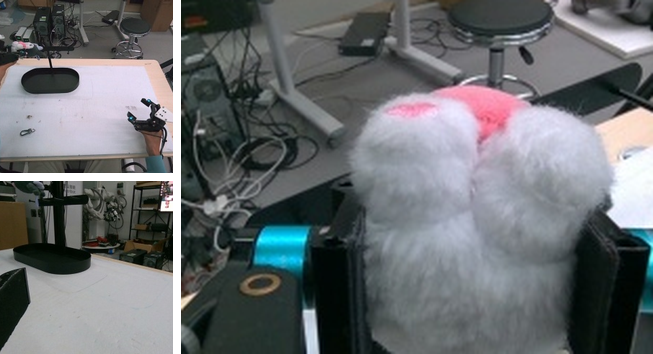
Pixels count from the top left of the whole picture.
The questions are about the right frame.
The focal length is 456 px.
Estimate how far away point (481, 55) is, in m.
2.154
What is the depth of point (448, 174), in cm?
7.8
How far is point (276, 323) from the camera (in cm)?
6.1
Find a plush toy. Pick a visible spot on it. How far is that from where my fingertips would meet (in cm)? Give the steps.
Where the fingertips would meet: pixel (458, 211), depth ≈ 11.2 cm
Plush toy: pixel (480, 240), depth ≈ 7.9 cm
Forward = object depth - fingertip depth = 7.9 - 11.2 = -3.3 cm
Right of the fingertips ≈ 0.1 cm
Down from the fingertips ≈ 0.3 cm
Straight-line distance = √(forward² + right² + down²) = √((-3.3)² + 0.1² + 0.3²) = 3.3 cm
